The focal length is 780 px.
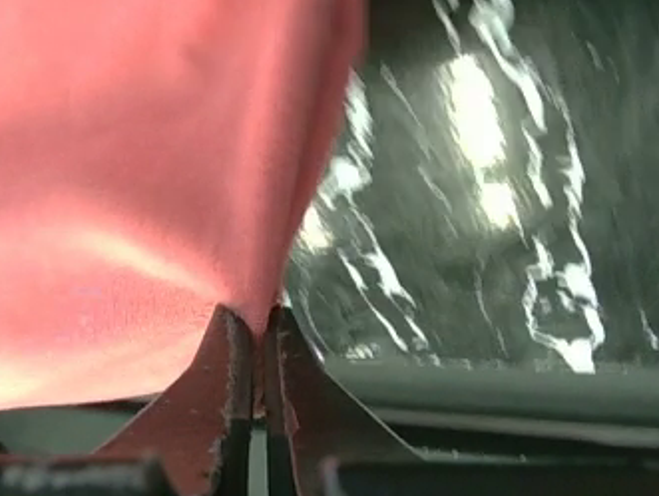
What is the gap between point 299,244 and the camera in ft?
0.95

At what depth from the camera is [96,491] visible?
33mm

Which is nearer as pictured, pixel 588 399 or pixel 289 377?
pixel 289 377

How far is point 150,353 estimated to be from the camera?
0.17 meters

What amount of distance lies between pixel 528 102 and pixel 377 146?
0.166 feet

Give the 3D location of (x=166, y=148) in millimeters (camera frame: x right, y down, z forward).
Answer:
(-44, -27, 206)

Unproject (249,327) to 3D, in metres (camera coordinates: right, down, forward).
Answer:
(-0.014, 0.013, 0.132)

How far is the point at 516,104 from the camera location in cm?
22.4

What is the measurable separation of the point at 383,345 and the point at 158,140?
128mm

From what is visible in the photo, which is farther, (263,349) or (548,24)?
(548,24)

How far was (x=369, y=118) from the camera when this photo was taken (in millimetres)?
247

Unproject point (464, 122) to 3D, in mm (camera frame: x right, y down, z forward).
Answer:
(40, -37, 234)

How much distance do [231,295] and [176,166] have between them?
6.3 cm

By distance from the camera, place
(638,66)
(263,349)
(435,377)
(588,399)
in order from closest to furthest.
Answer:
(263,349), (638,66), (588,399), (435,377)

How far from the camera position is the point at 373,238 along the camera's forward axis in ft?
0.89

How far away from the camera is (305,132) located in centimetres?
18.4

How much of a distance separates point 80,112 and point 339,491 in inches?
8.73

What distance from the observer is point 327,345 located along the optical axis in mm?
311

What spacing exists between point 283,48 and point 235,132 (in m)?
0.02

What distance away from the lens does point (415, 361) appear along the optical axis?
295mm

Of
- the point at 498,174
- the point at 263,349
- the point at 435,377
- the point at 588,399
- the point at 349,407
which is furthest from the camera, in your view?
the point at 435,377

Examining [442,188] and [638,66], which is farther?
[442,188]

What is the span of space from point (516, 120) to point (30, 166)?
14.7 cm
